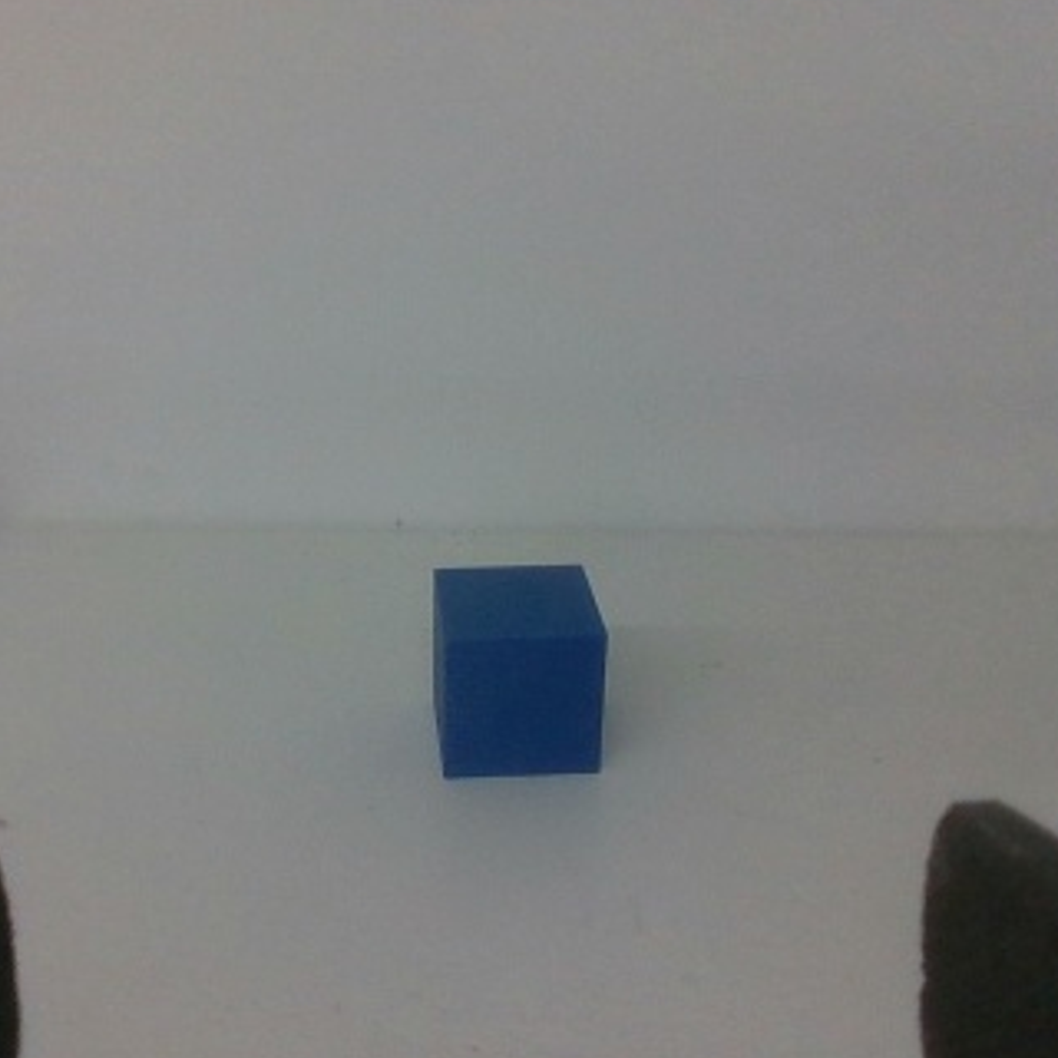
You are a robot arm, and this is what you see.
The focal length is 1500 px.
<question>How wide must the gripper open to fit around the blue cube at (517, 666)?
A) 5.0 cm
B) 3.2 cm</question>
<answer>A</answer>
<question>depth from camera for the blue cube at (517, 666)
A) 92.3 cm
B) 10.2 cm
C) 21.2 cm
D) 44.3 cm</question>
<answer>D</answer>
